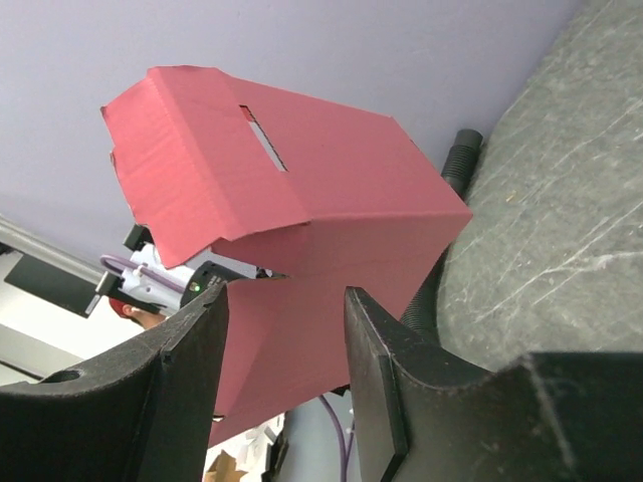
In this picture, how far from the camera is the box at (323, 215)? [inches]
Answer:
The camera is 6.0in from the box at (323, 215).
Give me the depth of pixel (207, 20). [inches]
Answer:
It's 27.2in away.
Seen from the camera, which is farther off, pixel (166, 367) or pixel (90, 275)?
Answer:
Pixel (90, 275), I'd say.
Checking: how far is pixel (56, 148) from my camera right now? [inches]
Answer:
That's 30.7in.
So which is further, pixel (544, 150) or pixel (206, 50)?
Answer:
pixel (206, 50)
